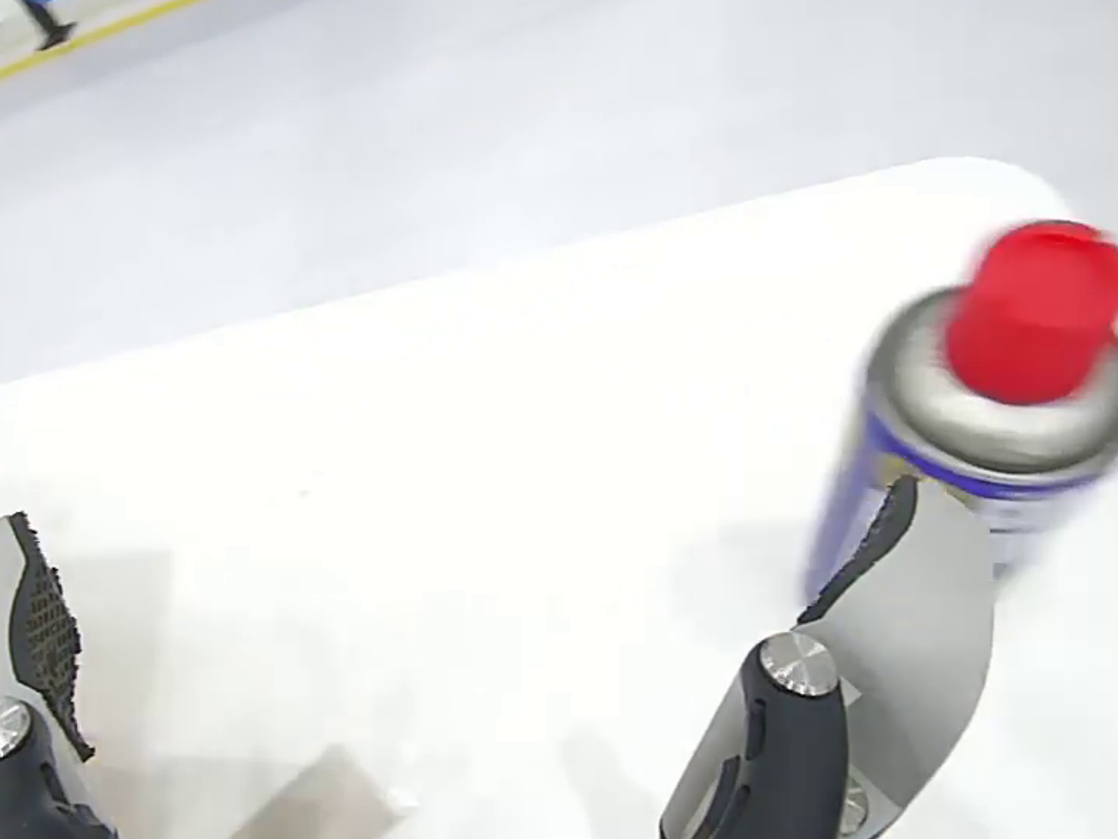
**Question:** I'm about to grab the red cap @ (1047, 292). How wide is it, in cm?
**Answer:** 3.1 cm

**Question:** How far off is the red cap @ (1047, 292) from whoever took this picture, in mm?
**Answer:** 149 mm

